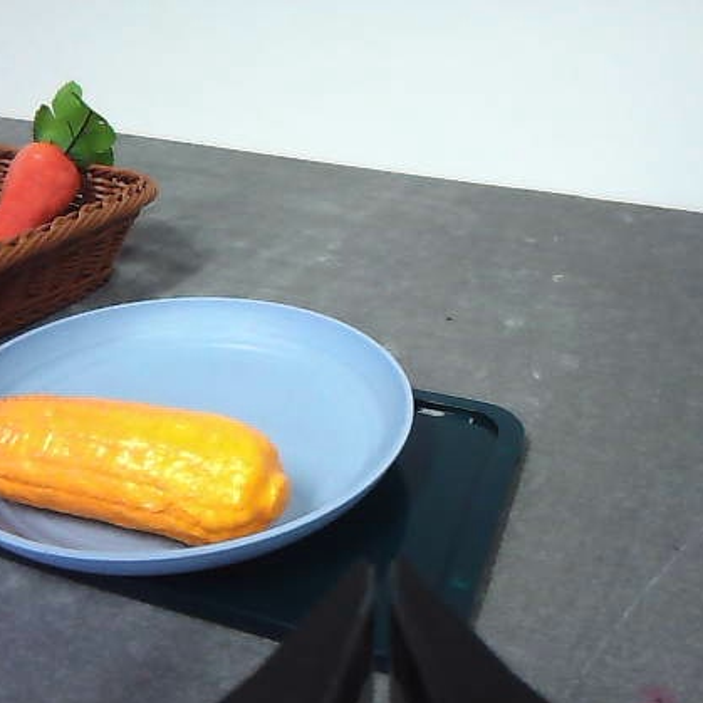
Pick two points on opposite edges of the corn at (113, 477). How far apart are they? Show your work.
Actual size ≈ 4.4 cm
Endpoints: (103, 521), (131, 403)
Apparent size = √((131 - 103)² + (521 - 403)²) = 121 px
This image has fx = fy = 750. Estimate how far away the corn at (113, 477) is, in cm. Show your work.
Depth = focal length · actual size / apparent size = 750 · 4.4 / 121 = 27.3 cm
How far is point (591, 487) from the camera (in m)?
0.336
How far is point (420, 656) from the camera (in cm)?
8.8
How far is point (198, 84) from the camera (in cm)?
75.5
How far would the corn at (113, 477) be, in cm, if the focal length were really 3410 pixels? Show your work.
Depth = focal length · actual size / apparent size = 3410 · 4.4 / 121 = 124.0 cm
